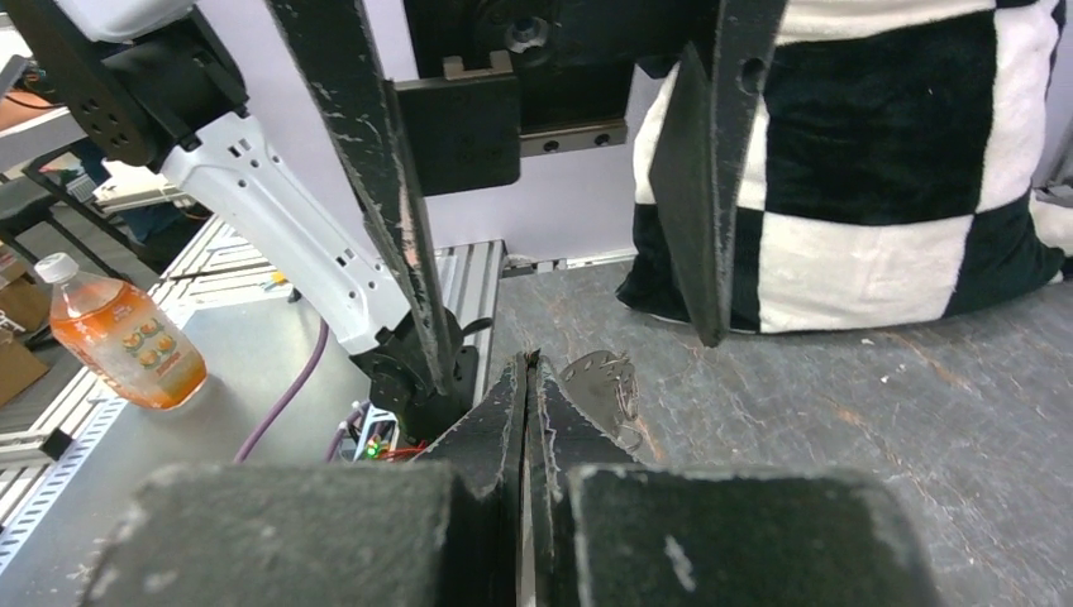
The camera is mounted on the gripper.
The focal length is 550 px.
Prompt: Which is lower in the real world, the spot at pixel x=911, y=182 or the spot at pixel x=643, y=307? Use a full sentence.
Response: Of the spot at pixel x=911, y=182 and the spot at pixel x=643, y=307, the spot at pixel x=643, y=307 is lower.

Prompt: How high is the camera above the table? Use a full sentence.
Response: The camera is 427 millimetres above the table.

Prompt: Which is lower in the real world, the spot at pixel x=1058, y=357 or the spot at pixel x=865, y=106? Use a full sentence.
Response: Of the spot at pixel x=1058, y=357 and the spot at pixel x=865, y=106, the spot at pixel x=1058, y=357 is lower.

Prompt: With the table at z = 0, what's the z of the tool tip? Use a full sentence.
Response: The tool tip's height over the table is 319 millimetres.

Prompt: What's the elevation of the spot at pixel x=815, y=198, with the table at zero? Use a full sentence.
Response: The spot at pixel x=815, y=198 is 154 millimetres above the table.

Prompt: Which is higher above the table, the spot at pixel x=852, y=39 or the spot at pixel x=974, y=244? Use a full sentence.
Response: Of the spot at pixel x=852, y=39 and the spot at pixel x=974, y=244, the spot at pixel x=852, y=39 is higher.

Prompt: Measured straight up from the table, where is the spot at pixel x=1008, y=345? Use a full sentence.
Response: The spot at pixel x=1008, y=345 is 0 millimetres above the table.

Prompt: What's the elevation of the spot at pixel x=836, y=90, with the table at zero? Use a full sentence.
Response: Relative to the table, the height of the spot at pixel x=836, y=90 is 239 millimetres.

